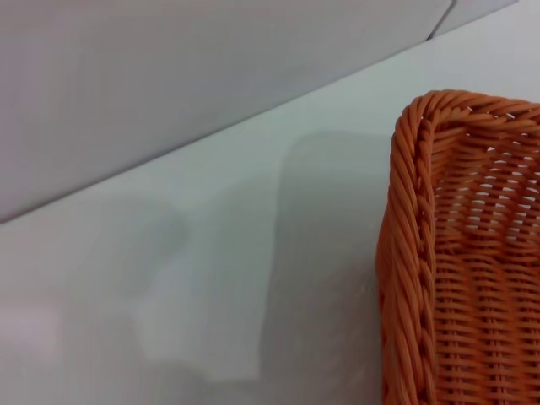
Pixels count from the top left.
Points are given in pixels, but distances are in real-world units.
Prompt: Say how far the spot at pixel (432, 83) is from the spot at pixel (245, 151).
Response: 14.2 cm.

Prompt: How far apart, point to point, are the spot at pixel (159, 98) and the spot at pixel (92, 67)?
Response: 4.5 cm.

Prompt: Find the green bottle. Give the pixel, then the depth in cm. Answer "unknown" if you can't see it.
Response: unknown

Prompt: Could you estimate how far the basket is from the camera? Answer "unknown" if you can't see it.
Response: 28.8 cm.

